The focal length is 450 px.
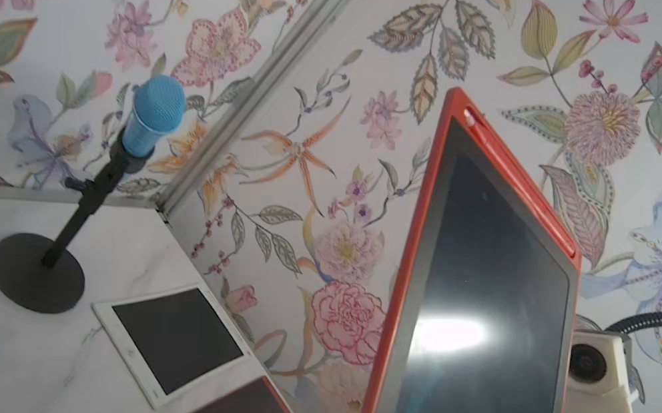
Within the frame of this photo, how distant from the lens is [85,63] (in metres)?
0.57

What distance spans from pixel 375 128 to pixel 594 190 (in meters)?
0.34

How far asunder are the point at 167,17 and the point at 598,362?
609 millimetres

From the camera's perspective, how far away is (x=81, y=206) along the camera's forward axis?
0.48 m

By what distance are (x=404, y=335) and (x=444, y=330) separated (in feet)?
0.08

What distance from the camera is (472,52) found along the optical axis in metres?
0.77

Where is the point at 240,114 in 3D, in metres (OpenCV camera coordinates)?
(-0.177, -0.162, 0.865)

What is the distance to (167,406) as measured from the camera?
526mm

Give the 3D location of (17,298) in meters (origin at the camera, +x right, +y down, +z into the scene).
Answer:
(-0.353, 0.096, 0.458)

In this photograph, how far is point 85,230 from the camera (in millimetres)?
634

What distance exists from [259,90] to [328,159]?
0.19 m

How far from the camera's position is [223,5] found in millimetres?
680

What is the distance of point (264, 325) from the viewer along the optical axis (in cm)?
85.1

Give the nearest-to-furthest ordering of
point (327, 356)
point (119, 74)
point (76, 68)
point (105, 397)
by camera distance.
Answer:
point (105, 397) → point (76, 68) → point (119, 74) → point (327, 356)

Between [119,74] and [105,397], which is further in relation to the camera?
[119,74]

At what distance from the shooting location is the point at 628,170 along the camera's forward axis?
0.69 meters

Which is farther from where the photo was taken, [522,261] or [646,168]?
[646,168]

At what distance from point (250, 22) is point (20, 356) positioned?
0.57 meters

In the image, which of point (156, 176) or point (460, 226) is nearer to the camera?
point (460, 226)

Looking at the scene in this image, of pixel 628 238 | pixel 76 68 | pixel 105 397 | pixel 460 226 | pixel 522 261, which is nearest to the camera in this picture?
pixel 460 226

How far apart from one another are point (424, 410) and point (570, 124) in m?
0.66

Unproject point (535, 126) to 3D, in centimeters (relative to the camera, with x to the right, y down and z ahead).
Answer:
(30.2, -10.9, 73.6)

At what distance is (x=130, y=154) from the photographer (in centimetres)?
48.7
